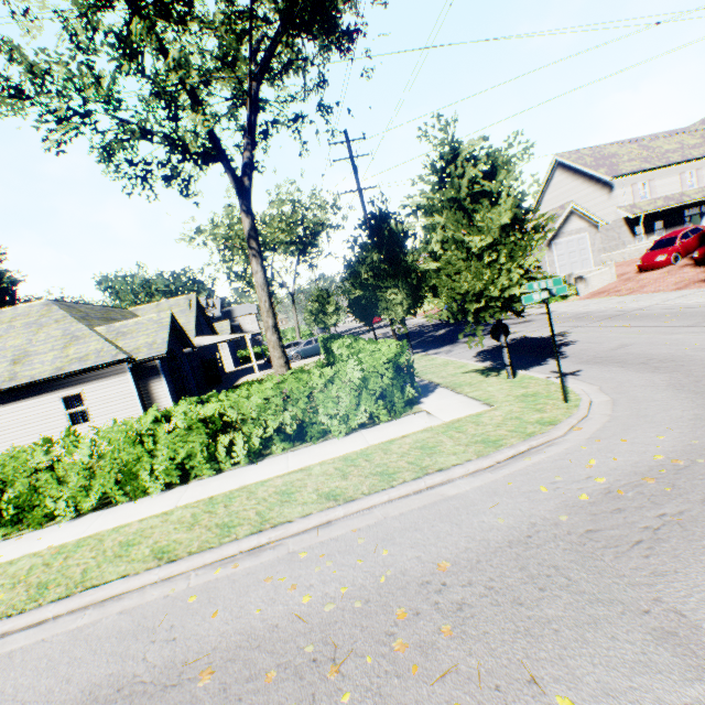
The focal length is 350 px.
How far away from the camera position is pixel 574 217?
2939 centimetres

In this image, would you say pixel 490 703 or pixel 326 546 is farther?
pixel 326 546

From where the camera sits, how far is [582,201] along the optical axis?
109ft

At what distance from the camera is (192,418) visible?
796 centimetres

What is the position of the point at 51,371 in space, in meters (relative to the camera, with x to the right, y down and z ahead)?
(-13.33, 0.85, 15.59)

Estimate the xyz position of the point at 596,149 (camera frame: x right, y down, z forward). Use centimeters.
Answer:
(2369, -1973, 3422)

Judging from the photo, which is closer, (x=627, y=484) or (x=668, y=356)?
(x=627, y=484)

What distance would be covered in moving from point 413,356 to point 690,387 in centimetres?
1120

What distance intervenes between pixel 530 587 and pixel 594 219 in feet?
113

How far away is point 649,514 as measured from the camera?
3.79m

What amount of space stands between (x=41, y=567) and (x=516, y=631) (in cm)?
721

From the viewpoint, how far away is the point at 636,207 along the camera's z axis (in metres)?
29.6

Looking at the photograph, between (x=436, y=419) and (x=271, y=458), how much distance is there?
12.8ft

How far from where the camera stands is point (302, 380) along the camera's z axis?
26.9 feet

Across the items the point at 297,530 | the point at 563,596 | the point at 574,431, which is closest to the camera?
the point at 563,596

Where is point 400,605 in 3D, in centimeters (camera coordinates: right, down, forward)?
(47, 249, 347)

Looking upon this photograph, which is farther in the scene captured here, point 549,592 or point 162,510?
point 162,510

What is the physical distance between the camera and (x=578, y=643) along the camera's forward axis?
8.90 feet

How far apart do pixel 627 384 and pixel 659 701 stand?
6.51m

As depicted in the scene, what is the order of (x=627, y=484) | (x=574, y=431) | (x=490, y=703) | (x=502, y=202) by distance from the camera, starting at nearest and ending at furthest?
(x=490, y=703), (x=627, y=484), (x=574, y=431), (x=502, y=202)

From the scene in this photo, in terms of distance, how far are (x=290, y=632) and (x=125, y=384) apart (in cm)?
1606

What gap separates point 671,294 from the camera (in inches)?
641

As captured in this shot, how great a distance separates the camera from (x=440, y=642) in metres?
3.00
